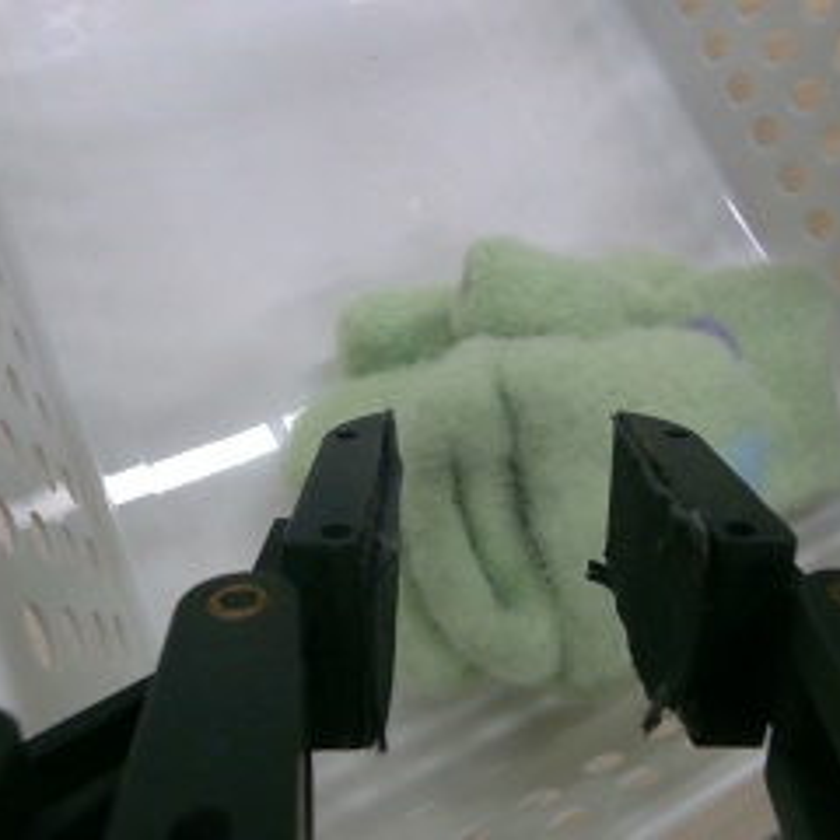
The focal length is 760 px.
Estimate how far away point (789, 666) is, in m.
0.071
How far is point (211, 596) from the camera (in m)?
0.069
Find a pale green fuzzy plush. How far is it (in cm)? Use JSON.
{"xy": [505, 358], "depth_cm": 13.2}
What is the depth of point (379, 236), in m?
0.197
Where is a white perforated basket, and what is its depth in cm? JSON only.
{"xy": [117, 180], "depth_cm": 18.4}
